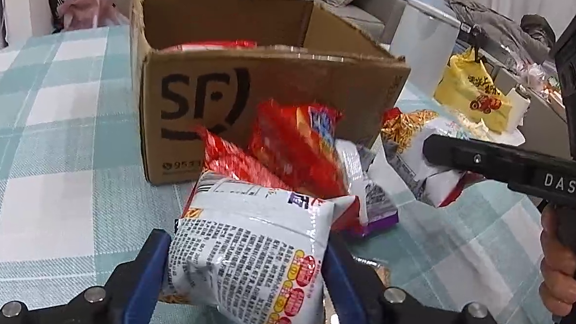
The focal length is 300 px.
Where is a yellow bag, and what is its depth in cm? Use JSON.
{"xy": [466, 88], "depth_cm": 75.8}
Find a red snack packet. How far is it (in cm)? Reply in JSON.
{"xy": [292, 140], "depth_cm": 17.9}
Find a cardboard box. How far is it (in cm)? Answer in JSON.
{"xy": [216, 90], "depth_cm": 21.2}
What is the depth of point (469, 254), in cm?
24.9
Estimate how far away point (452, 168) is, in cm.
18.2
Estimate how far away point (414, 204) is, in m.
0.295
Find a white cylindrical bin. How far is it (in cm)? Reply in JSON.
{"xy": [425, 37], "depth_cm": 64.5}
